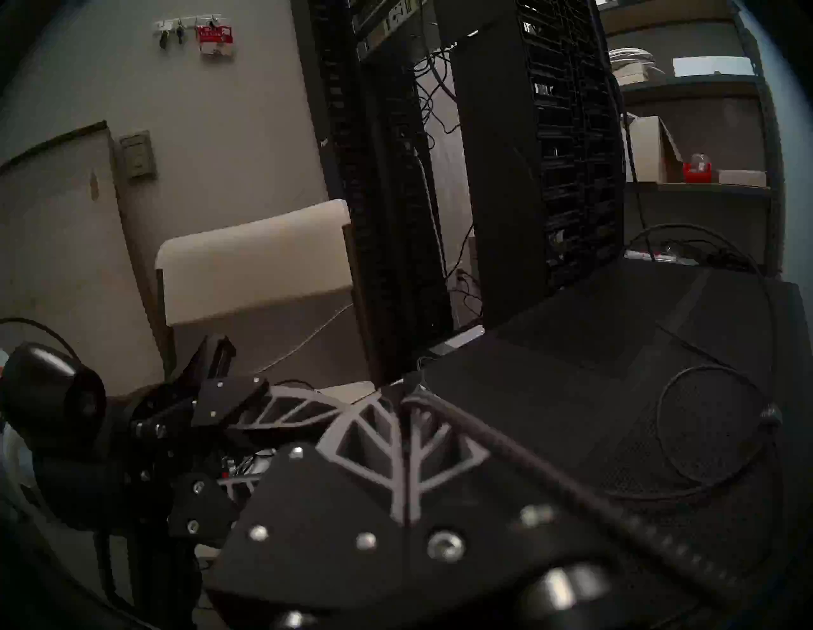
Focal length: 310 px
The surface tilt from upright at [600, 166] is 2 degrees.
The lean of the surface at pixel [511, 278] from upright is 1 degree.
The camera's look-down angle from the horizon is 21 degrees.
